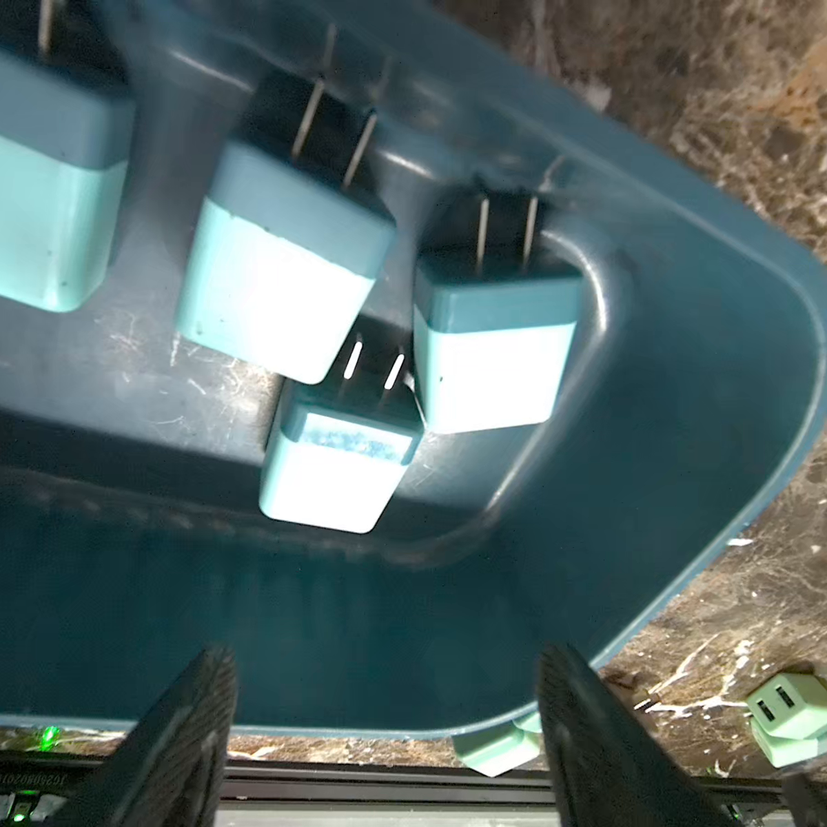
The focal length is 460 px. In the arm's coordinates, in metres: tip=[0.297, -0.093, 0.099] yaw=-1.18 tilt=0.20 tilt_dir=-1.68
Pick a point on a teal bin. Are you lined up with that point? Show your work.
Teal bin: pixel (1, 535)
Where the gripper would land: (350, 482)
Gap right in the image ≈ -0.107 m
Gap up in the image ≈ -0.015 m
Image right, in the arm's axes = (cos(yaw), sin(yaw)) = (cos(-1.18), sin(-1.18)) = (0.381, -0.925)
Image up, in the arm's axes = (-sin(yaw), cos(yaw)) = (0.925, 0.381)
Move = gap right × image right + gap up × image up = -0.107 × (0.381, -0.925) + (-0.015) × (0.925, 0.381) = (-0.055, 0.093) m
Target = tip + move = (0.297, -0.093) + (-0.055, 0.093) = (0.242, 0.000) m
Length of the move = √((-0.055)² + 0.093²) = 0.108 m
Lined up (within 0.02 m)? 0.108 ≥ 0.02, so no
